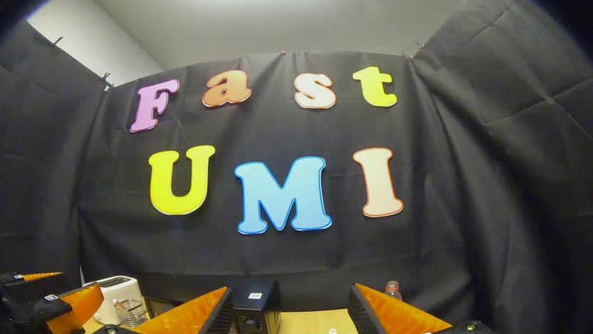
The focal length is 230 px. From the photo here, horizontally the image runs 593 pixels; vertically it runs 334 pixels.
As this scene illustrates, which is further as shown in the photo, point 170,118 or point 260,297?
point 170,118

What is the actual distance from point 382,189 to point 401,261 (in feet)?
1.00

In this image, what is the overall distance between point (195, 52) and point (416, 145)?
91.21 inches

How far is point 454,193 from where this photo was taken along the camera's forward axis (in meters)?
0.73

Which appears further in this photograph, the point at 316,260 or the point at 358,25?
the point at 358,25

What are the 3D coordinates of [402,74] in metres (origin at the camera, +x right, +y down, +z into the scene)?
(0.534, -0.543, 0.990)

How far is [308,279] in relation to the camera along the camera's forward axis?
690mm

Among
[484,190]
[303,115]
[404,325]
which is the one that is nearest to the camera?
[404,325]

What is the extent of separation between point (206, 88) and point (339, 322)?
121.0 centimetres

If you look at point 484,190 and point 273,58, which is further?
point 273,58

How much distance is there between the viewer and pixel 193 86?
1013mm

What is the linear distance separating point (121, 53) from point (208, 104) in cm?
171.8

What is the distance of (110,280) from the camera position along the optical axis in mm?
512

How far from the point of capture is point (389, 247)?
2.339 feet

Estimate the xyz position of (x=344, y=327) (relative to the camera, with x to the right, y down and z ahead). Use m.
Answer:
(0.145, 0.508, 0.495)

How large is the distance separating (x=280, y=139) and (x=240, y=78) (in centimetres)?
44.2

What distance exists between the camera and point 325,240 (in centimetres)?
73.6

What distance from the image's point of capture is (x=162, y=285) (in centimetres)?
69.8

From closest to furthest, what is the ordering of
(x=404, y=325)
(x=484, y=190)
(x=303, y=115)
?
(x=404, y=325), (x=484, y=190), (x=303, y=115)

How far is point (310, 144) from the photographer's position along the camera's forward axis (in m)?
0.86

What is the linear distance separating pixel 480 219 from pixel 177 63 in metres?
2.93

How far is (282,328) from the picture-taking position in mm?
514

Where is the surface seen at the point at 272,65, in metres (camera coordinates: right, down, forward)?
(-0.108, -0.570, 1.030)
